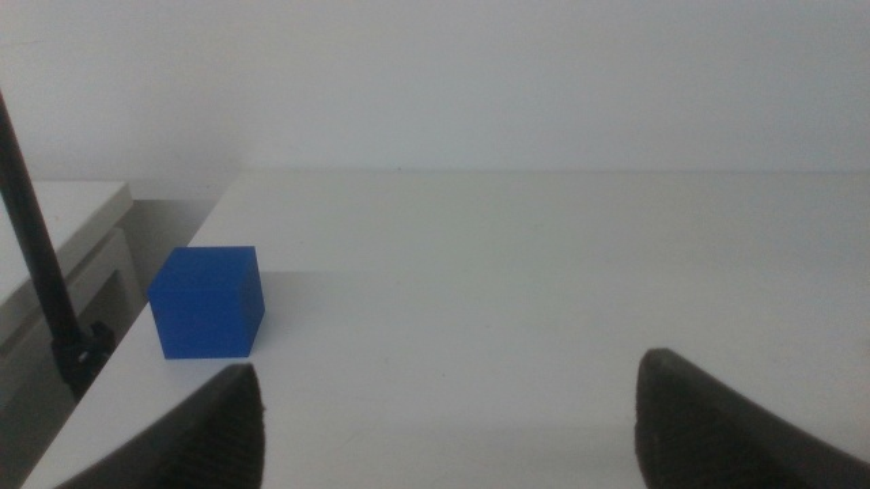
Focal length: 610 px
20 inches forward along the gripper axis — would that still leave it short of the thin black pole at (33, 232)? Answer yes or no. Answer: no
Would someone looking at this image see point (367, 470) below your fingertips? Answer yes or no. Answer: yes
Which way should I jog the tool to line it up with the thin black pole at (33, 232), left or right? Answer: left
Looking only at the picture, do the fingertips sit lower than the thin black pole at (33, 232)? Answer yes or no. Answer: yes
